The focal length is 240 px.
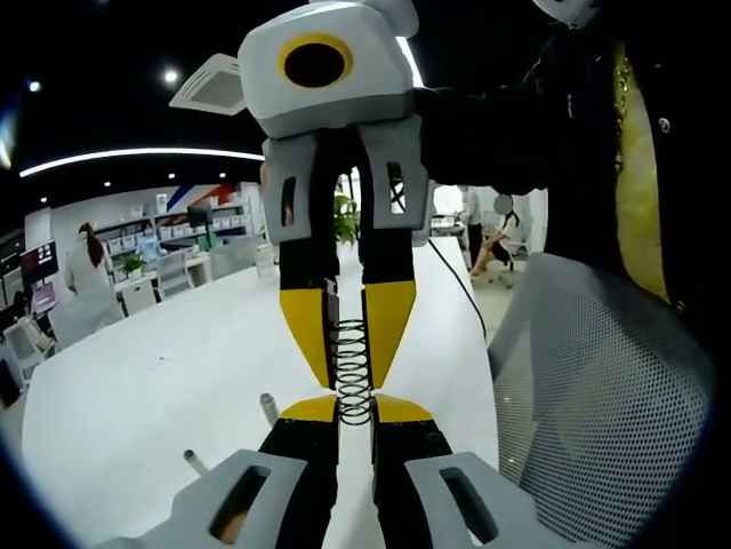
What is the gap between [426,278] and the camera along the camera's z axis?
2.469 feet

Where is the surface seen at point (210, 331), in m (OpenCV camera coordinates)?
(-0.362, 0.111, 0.500)

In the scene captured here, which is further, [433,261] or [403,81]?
[433,261]

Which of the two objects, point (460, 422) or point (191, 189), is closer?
point (460, 422)

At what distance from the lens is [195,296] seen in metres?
0.846

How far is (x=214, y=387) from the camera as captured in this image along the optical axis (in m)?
0.296

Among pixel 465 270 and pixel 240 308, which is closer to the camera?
pixel 240 308

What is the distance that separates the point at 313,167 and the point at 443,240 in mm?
1698

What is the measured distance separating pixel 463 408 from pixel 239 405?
0.277 m

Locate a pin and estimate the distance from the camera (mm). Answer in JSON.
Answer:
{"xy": [268, 405], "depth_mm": 201}

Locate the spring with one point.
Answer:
(352, 366)

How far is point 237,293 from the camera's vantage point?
32.61 inches

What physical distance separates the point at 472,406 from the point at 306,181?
27.1cm

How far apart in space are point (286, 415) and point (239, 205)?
6.883 meters

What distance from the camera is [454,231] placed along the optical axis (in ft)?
9.984

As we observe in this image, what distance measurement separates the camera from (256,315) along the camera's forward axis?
0.583 metres

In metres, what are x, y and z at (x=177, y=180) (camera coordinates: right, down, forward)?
(-4.382, -2.519, 4.182)

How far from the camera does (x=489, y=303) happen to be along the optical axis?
2.416 metres

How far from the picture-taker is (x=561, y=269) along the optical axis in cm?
22.0
